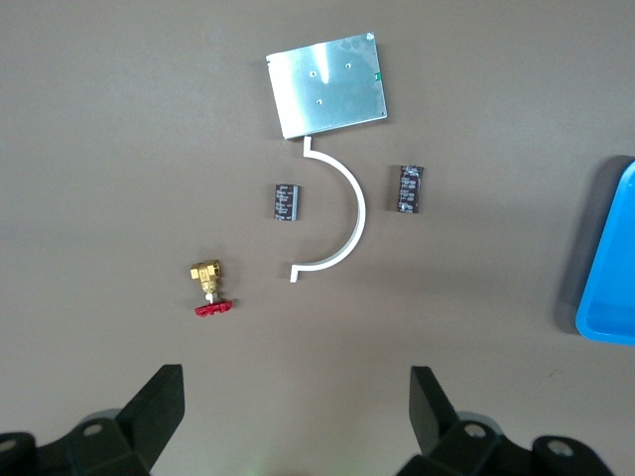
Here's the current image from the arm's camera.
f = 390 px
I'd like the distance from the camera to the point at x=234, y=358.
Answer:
23.2 inches
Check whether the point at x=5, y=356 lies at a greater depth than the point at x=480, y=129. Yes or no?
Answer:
yes
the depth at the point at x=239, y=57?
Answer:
19.2 inches
